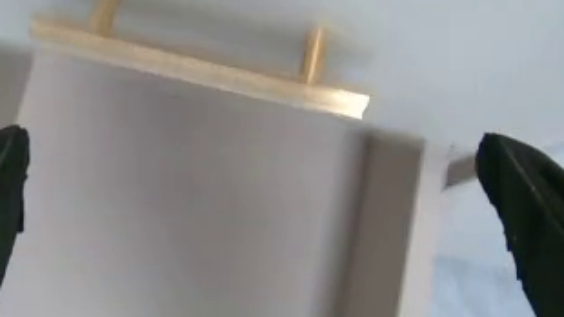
the point at (171, 117) depth beyond the point at (441, 144):
0.10 metres
sensor-to-drawer located at (162, 274) distance:
0.52 metres
nearer to lens (the point at (50, 288) / the point at (191, 26)):
the point at (191, 26)
the point at (230, 122) rearward offset from the point at (401, 252):
0.12 metres
